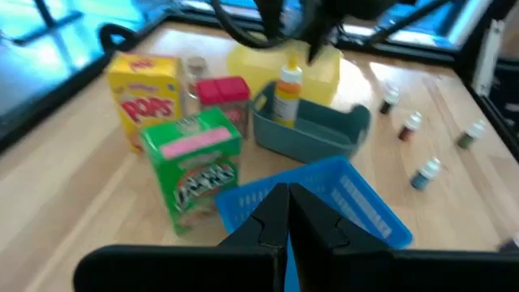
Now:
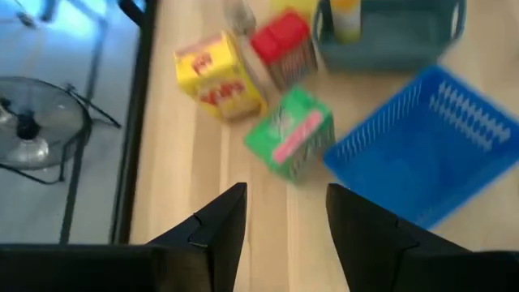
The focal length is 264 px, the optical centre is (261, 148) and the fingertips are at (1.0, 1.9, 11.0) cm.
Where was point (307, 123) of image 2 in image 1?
[212, 135]
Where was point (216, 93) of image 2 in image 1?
[140, 106]
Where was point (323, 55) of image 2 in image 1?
[255, 122]
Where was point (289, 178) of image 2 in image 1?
[173, 213]
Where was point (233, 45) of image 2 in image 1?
[180, 67]
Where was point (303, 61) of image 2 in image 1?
[235, 120]
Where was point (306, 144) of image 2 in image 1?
[204, 167]
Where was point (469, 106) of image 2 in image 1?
[363, 202]
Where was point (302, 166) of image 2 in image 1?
[191, 199]
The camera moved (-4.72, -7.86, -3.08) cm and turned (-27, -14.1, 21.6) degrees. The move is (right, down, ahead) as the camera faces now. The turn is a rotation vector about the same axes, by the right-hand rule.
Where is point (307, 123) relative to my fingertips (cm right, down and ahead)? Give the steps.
Same point in image 1: (212, 135)
Lens distortion: small
Without the rotation = (212, 135) rotated by (27, 14.1, -21.6) degrees = (248, 11)
Parallax in y = 11 - 123 = -112 px
Pixels from centre = 11 - 148 = -137 px
Depth = (focal length * move down - pixels from centre * move ahead) / parallax = (264 * (-7.86) - (-137) * (-3.08)) / (-112) = (-2075.04 - 421.96) / (-112) = -2497 / (-112) = 22.3 cm
Right of the camera = (x - centre x) * depth / focal length = (307 - 261) * 22.3 / 264 = 3.9 cm
Down from the camera = (y - centre y) * depth / focal length = (123 - 148) * 22.3 / 264 = -2.1 cm
Offset = (right, down, depth) - fingertips = (3.9, -2.1, 22.3) - (1.0, 1.9, 11.0) = (2.9, -4.0, 11.3) cm
If I closed now, would that point be between the fingertips? no
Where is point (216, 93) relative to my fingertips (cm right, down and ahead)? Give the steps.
Same point in image 1: (140, 106)
Lens distortion: small
Without the rotation = (140, 106) rotated by (27, 14.1, -21.6) degrees = (167, 14)
Parallax in y = 14 - 93 = -79 px
Pixels from centre = 14 - 148 = -134 px
Depth = (focal length * move down - pixels from centre * move ahead) / parallax = (264 * (-7.86) - (-134) * (-3.08)) / (-79) = (-2075.04 - 412.72) / (-79) = -2487.76 / (-79) = 31.5 cm
Right of the camera = (x - centre x) * depth / focal length = (216 - 261) * 31.5 / 264 = -5.4 cm
Down from the camera = (y - centre y) * depth / focal length = (93 - 148) * 31.5 / 264 = -6.6 cm
Offset = (right, down, depth) - fingertips = (-5.4, -6.6, 31.5) - (1.0, 1.9, 11.0) = (-6.4, -8.5, 20.5) cm
If I closed now, would that point be between the fingertips? no
